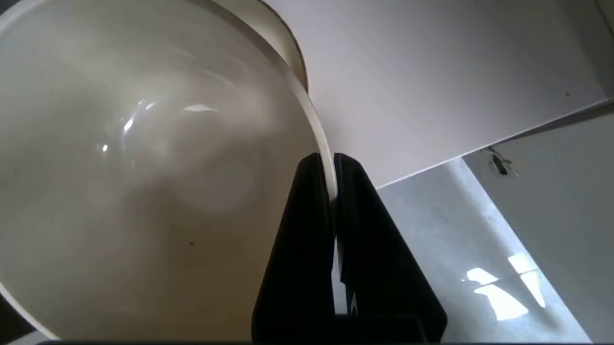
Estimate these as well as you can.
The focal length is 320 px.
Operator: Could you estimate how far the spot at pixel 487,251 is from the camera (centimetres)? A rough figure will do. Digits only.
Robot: 57
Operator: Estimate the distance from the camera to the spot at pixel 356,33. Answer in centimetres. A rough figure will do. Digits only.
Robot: 21
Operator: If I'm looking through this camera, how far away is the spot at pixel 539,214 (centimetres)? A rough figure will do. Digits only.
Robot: 36
